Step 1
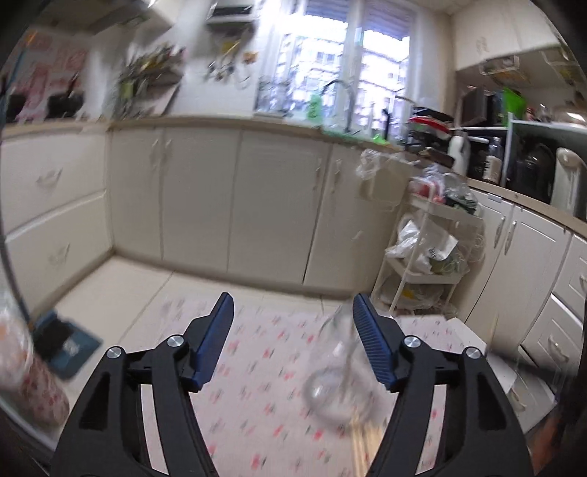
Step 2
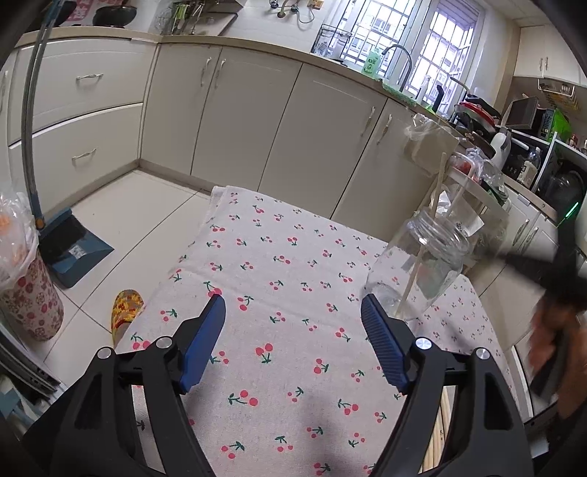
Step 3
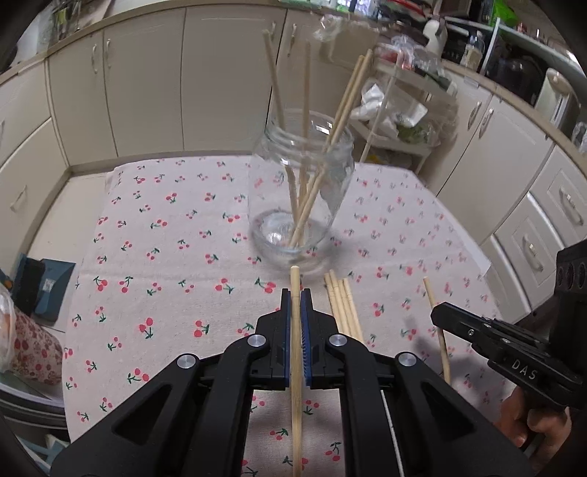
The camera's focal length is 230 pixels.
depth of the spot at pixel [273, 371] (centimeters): 6.6
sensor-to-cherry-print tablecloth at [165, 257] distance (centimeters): 18.9
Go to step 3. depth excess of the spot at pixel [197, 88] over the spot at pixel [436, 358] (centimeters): 52.6
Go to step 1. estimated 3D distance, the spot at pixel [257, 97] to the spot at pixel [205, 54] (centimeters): 54.5
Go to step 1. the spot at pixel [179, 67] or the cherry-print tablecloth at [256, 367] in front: cherry-print tablecloth at [256, 367]
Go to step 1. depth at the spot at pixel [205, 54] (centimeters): 107.9
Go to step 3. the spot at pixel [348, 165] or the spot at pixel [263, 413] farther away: spot at pixel [348, 165]
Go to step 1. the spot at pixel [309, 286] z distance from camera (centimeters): 110.2
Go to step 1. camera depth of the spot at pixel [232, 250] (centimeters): 103.5
